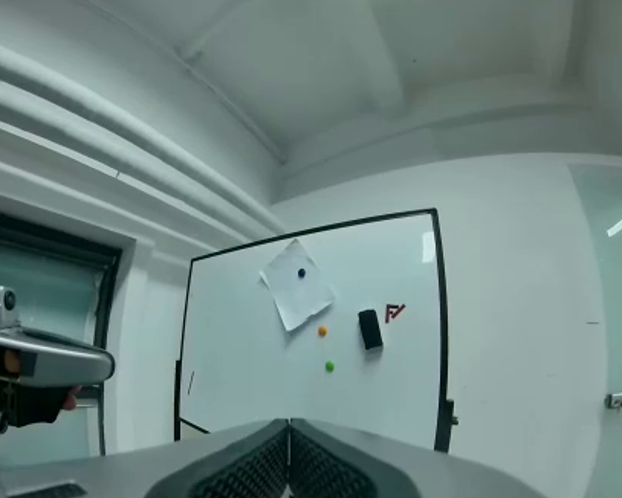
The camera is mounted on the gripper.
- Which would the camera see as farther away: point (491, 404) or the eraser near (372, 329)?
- point (491, 404)
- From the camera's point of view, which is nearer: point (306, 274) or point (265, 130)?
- point (306, 274)
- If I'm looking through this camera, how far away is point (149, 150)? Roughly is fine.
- about 85 cm
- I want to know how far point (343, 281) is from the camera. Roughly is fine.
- about 77 cm
